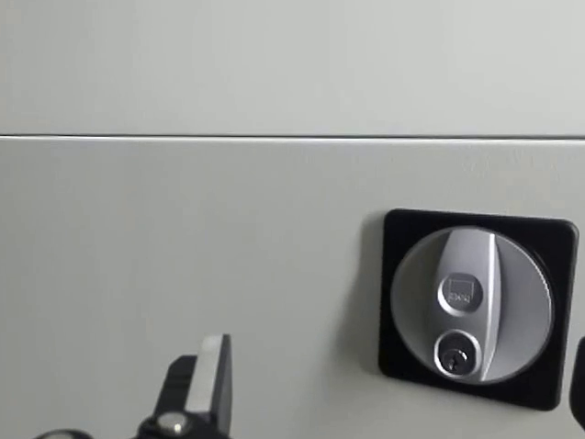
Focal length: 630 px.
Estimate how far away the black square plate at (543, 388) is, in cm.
29.2
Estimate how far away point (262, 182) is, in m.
0.34
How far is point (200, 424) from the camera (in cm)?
11.5
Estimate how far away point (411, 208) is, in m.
0.30
